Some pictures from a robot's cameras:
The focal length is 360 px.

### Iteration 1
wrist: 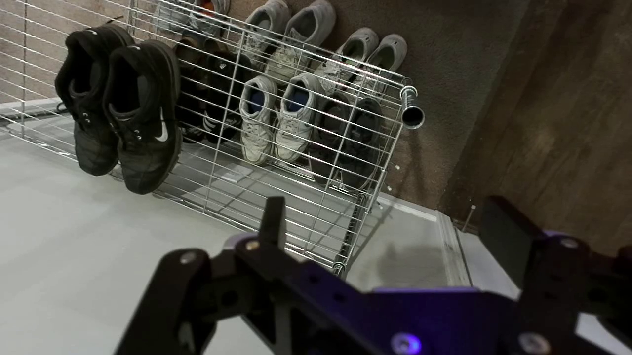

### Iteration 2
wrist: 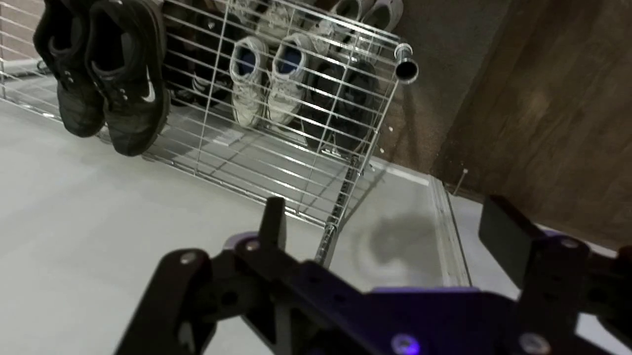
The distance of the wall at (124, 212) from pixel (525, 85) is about 103.8 centimeters.
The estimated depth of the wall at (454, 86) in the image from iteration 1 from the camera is 102.6 centimeters.
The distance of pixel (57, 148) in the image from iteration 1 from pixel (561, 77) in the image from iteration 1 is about 129.8 centimeters.
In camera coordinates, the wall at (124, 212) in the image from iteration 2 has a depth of 63.1 centimeters.
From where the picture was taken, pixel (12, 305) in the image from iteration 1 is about 48.5 centimeters away.
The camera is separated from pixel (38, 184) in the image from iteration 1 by 73.9 centimeters.
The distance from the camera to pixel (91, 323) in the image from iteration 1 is 49.0 centimeters.
